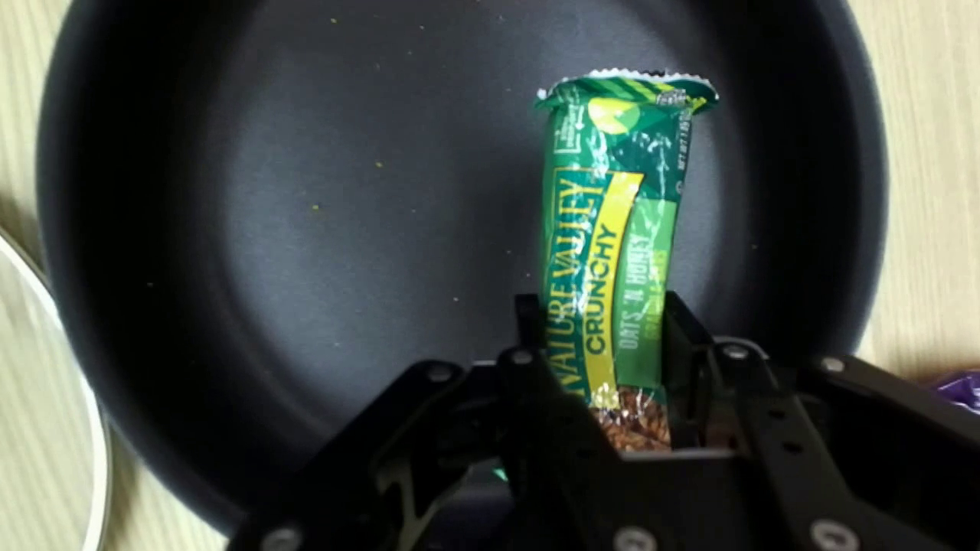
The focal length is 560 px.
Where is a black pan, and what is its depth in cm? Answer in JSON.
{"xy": [291, 144], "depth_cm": 23.3}
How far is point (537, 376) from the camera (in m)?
0.117
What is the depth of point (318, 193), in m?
0.236
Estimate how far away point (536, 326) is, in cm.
15.1
